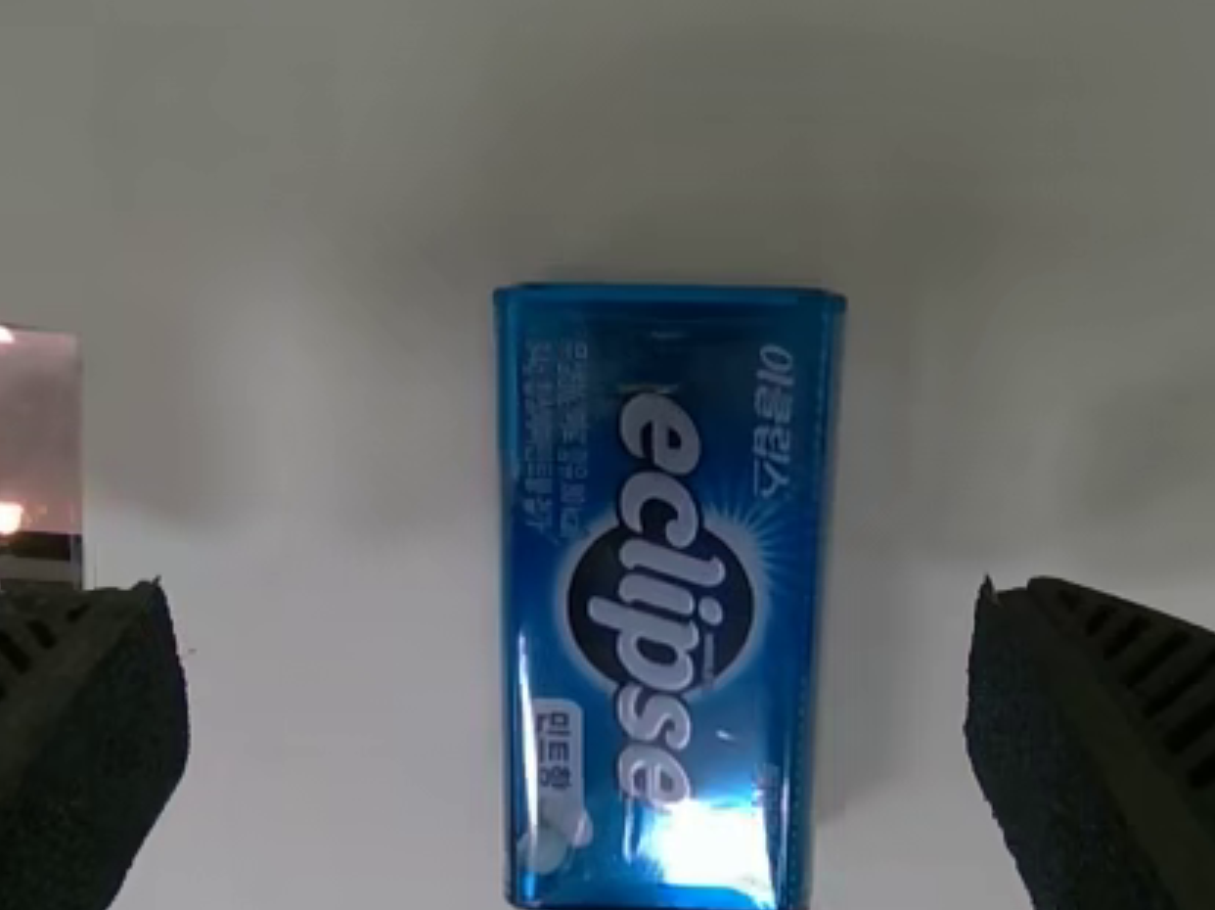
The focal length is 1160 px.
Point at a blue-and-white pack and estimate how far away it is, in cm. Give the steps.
Pixel: (667, 412)
Edge pixels: (503, 601), (817, 601)
Apparent size = 817 - 503 = 314 px
True size ≈ 3.7 cm
Depth = focal length · true size / apparent size = 1160 · 3.7 / 314 = 13.7 cm
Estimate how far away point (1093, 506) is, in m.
0.155
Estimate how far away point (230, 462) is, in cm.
16.0
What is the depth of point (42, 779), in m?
0.087
